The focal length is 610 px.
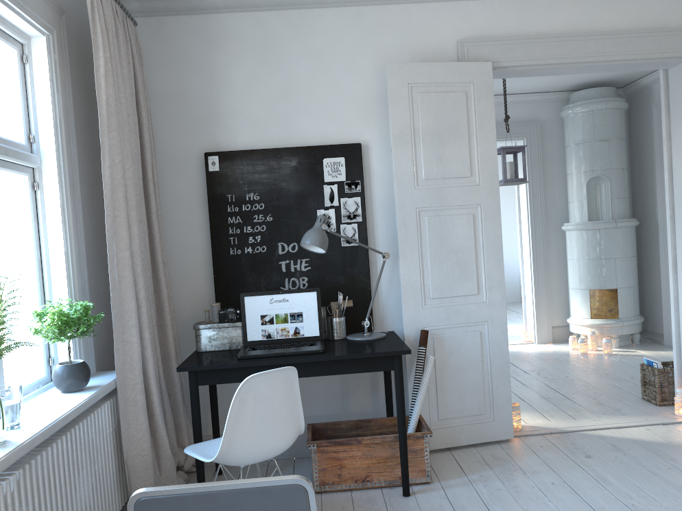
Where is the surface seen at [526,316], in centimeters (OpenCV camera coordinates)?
(220, 72, 719)

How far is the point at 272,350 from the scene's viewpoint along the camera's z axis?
3.16 metres

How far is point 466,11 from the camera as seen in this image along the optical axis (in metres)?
3.78

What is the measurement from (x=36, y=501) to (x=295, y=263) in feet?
6.47

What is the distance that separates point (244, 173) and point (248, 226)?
31 centimetres

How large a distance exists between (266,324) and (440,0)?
223cm

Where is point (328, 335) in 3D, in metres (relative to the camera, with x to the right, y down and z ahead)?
(-0.07, 0.46, 3.49)

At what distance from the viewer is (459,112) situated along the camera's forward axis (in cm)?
368

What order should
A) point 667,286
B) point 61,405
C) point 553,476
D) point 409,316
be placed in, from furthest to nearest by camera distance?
point 667,286
point 409,316
point 553,476
point 61,405

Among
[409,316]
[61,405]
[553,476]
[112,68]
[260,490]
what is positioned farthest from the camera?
[409,316]

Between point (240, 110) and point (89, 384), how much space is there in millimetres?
1840

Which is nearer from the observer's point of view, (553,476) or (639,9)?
(553,476)

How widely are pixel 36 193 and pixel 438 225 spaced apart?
85.4 inches

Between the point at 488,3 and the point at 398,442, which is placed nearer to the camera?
the point at 398,442

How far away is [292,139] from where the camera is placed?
375 centimetres

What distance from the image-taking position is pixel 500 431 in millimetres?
3756

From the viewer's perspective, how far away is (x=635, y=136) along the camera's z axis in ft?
22.3

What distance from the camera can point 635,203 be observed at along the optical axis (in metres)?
6.90

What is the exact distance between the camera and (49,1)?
2.82 m

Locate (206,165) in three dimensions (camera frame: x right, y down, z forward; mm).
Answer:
(-807, -541, 3669)

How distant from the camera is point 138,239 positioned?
302 centimetres

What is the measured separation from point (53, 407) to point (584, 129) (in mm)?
5792

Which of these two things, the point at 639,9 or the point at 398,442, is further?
the point at 639,9
